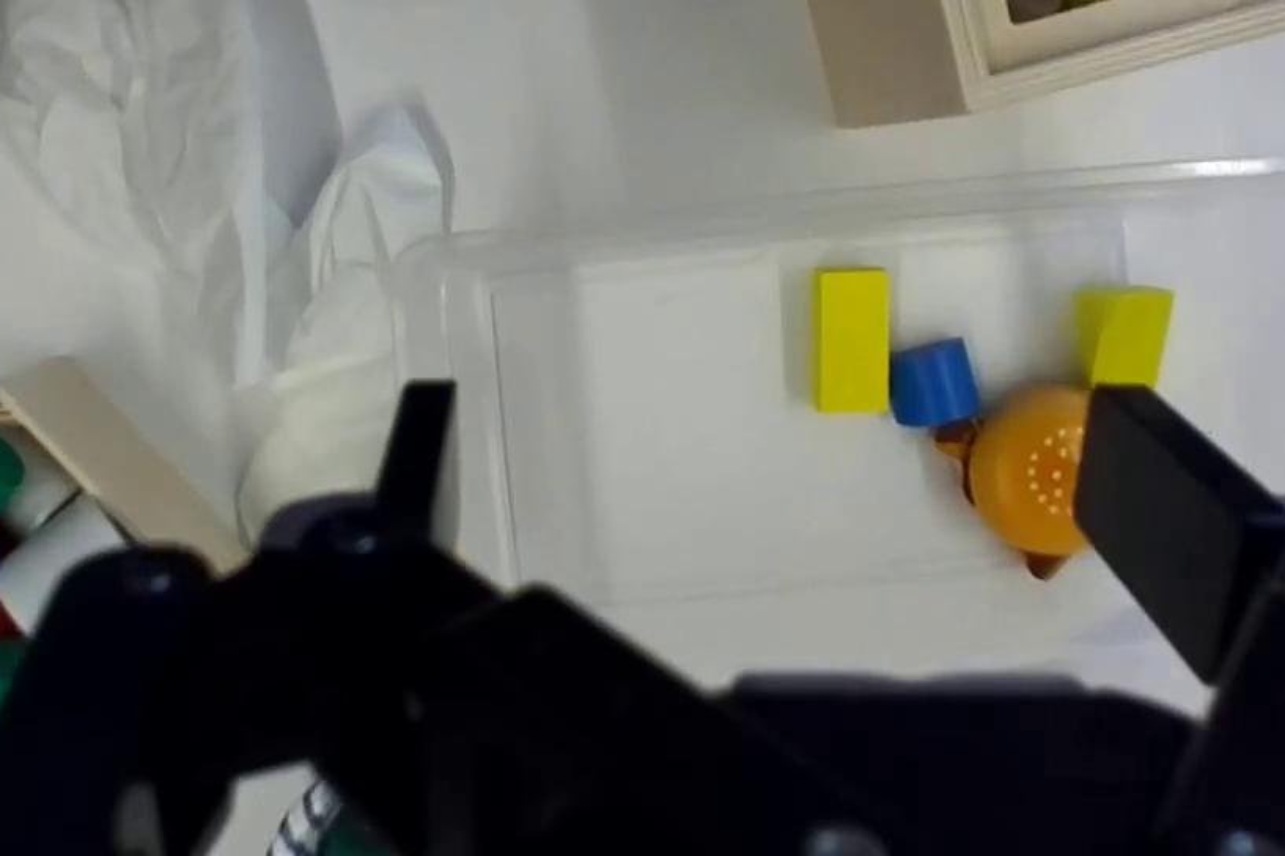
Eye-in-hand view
1. Which way, up or down in the image, would the yellow block @ (853, 340) have to slide to end up at the orange toy @ (1019, 472)?
Options: down | up
down
2. In this gripper camera view, is the blue cylinder @ (935, 383) narrow enough to fit between fingers that open to 8 centimeters?
Options: No | Yes
Yes
